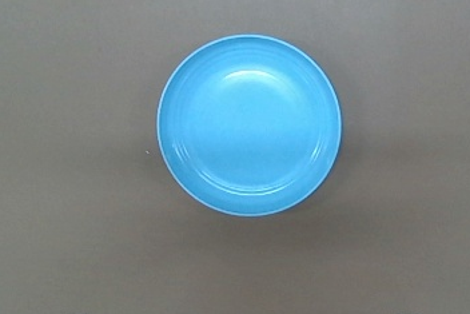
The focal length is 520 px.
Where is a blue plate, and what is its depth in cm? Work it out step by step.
Location: (249, 111)
Edge pixels: (158, 125), (341, 125)
Size in pixels = 341 − 158 = 183 px
True size ≈ 19.6 cm
Depth = focal length × true size / size in pixels = 520 × 19.6 / 183 = 55.7 cm
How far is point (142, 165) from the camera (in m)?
0.587
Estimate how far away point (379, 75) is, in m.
0.567
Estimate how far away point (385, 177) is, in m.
0.586
